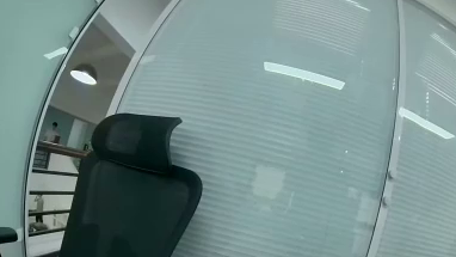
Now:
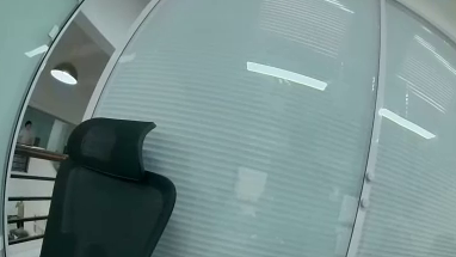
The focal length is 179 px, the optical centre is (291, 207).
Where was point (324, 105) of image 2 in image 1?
[344, 103]
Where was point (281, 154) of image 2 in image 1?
[302, 151]
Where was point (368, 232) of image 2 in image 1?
[388, 230]
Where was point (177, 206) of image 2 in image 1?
[201, 199]
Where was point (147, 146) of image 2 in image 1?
[172, 141]
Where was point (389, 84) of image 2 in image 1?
[409, 82]
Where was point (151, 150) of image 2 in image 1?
[175, 145]
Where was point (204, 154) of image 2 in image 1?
[227, 150]
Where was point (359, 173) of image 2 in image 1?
[382, 171]
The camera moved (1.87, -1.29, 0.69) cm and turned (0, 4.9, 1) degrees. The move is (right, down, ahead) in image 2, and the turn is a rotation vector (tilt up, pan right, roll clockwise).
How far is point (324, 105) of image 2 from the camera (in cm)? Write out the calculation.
Same point in image 1: (344, 103)
Lens distortion: too large to triangulate
Depth by eye: about 58.2 cm
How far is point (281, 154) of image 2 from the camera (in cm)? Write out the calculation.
Same point in image 1: (302, 151)
Lens distortion: small
Corrected for the turn = (302, 151) rotated by (0, -4.9, -1) degrees = (286, 151)
Parallax in x = 286 - 281 = 5 px, too small to triangulate
Depth by eye: about 56.7 cm
